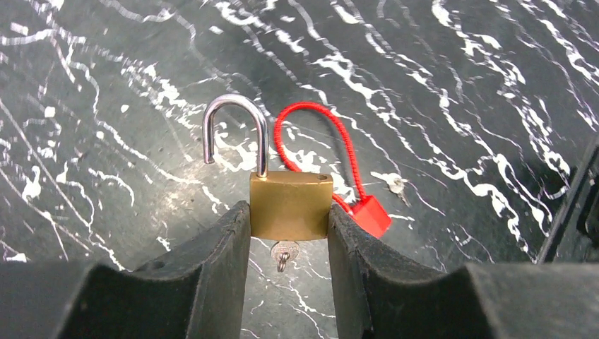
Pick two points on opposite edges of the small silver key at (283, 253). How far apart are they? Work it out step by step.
Physical size ~ 1.2 cm
Opposite edges: (274, 244), (291, 260)
Apparent size = sqrt((291 - 274)**2 + (260 - 244)**2) = 23 px
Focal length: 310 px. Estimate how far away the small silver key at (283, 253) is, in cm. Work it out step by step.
Distance from the camera = focal length * physical size / apparent size = 310 * 1.2 / 23 = 16.2 cm
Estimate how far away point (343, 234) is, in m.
0.100
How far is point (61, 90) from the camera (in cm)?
22.2
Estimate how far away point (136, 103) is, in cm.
23.7
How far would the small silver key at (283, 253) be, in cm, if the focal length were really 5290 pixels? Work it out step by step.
Distance from the camera = focal length * physical size / apparent size = 5290 * 1.2 / 23 = 276.0 cm
